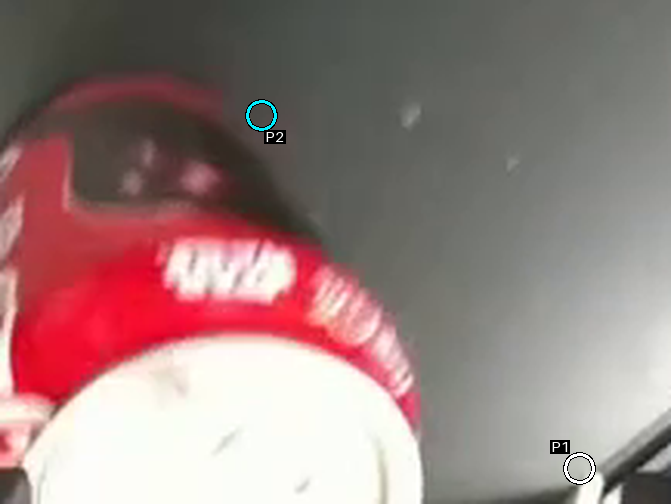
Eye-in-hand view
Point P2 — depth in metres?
roughly 0.244 metres
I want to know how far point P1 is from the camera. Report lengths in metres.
roughly 0.324 metres
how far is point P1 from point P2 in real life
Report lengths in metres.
roughly 0.161 metres
